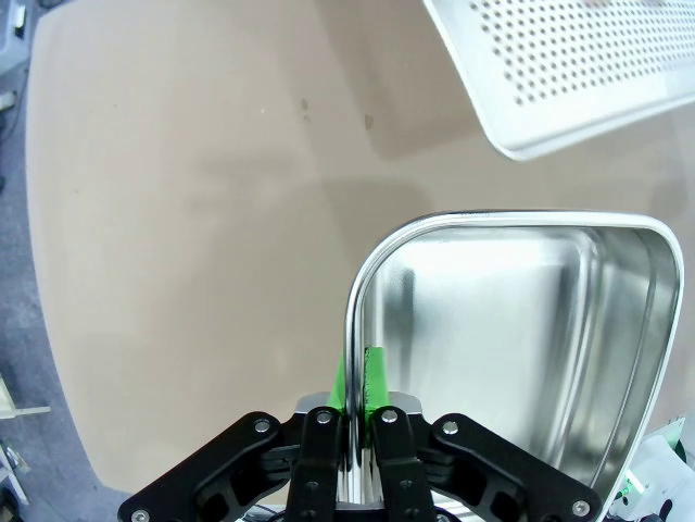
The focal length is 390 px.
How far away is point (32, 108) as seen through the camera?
311mm

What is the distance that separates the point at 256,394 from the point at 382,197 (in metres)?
0.228

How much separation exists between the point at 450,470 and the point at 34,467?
217.2 cm

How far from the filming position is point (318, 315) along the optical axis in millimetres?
363

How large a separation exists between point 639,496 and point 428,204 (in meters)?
0.724

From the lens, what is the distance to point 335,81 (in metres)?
0.325

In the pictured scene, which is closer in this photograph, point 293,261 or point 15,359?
point 293,261

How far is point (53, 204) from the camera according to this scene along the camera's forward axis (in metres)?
0.332

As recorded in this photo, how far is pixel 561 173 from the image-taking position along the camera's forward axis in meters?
0.347

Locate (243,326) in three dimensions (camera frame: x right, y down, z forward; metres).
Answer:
(-0.098, 0.057, 0.363)

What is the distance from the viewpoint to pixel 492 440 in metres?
0.091

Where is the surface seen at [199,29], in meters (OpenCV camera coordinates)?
(-0.140, -0.224, 0.310)

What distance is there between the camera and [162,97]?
1.052ft

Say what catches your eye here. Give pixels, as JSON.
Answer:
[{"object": "tray", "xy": [566, 65]}]

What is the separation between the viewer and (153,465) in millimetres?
391

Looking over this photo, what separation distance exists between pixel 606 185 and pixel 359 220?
268 mm

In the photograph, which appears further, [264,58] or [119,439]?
[119,439]
